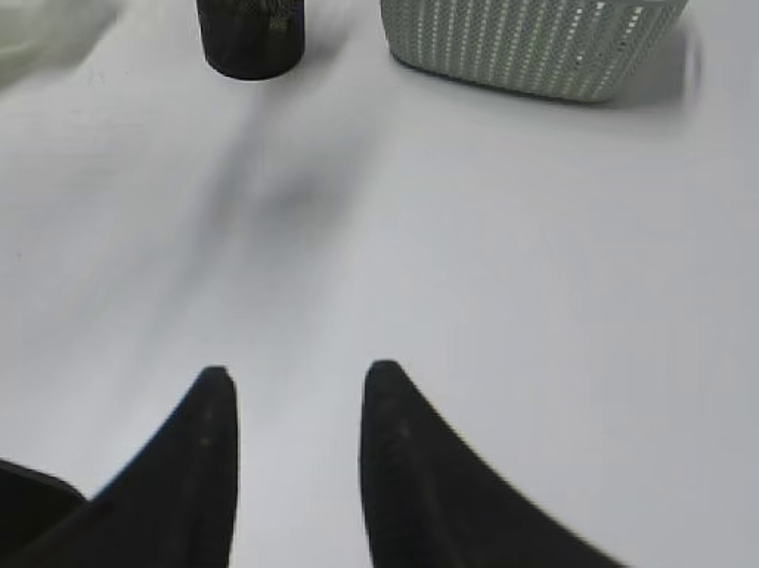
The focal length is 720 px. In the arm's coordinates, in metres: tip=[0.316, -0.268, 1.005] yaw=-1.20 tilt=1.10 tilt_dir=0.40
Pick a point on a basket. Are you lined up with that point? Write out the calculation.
Basket: pixel (539, 19)
Where the gripper would land if it went straight down: below the image
Gap right in the image ≈ 0.138 m
Gap up in the image ≈ 0.327 m
Image right, in the arm's axes = (cos(yaw), sin(yaw)) = (cos(-1.20), sin(-1.20)) = (0.362, -0.932)
Image up, in the arm's axes = (-sin(yaw), cos(yaw)) = (0.932, 0.362)
Move = gap right × image right + gap up × image up = 0.138 × (0.362, -0.932) + 0.327 × (0.932, 0.362) = (0.355, -0.010) m
New position = tip + move = (0.316, -0.268) + (0.355, -0.010) = (0.671, -0.278) m
Length of the move = √(0.355² + (-0.010)²) = 0.355 m
Lined up (within 0.02 m)? 0.355 ≥ 0.02, so no
